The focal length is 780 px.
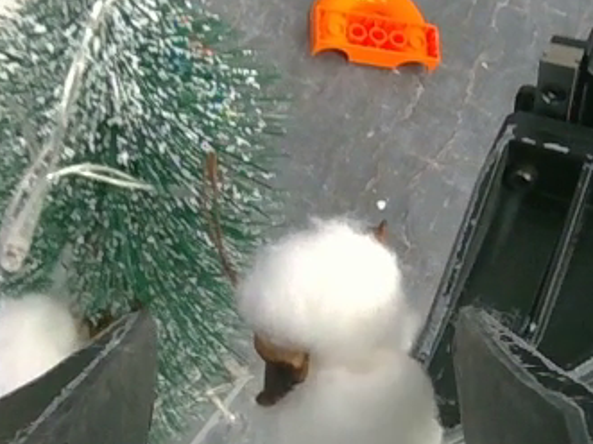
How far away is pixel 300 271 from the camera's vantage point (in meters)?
0.151

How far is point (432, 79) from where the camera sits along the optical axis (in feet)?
1.986

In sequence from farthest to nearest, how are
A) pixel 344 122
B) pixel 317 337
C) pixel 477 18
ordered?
1. pixel 477 18
2. pixel 344 122
3. pixel 317 337

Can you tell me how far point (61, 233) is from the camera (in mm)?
214

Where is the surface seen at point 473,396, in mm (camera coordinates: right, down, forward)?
(29, 28, 124)

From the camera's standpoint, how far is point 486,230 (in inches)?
7.59

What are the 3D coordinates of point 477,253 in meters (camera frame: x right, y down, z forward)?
(0.045, 0.008, 0.191)

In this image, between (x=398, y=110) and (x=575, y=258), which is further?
(x=398, y=110)

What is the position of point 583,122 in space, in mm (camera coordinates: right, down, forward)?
(73, -25, 195)

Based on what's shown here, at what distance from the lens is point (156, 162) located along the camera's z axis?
0.201m

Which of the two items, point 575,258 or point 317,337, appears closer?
point 317,337

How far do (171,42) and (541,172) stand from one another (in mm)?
96

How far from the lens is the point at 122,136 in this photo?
0.631 ft

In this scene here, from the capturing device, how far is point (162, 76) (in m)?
0.188

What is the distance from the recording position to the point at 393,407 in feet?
0.489

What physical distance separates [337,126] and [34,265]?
1.218ft

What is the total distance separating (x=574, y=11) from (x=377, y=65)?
203 millimetres

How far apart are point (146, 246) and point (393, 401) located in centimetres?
10.1

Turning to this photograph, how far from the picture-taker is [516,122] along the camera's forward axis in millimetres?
193

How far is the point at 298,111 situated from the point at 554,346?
40.9cm

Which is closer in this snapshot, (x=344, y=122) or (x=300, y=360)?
(x=300, y=360)

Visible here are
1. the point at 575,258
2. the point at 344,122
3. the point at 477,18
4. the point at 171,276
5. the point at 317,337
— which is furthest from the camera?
the point at 477,18

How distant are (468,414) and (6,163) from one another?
133 millimetres
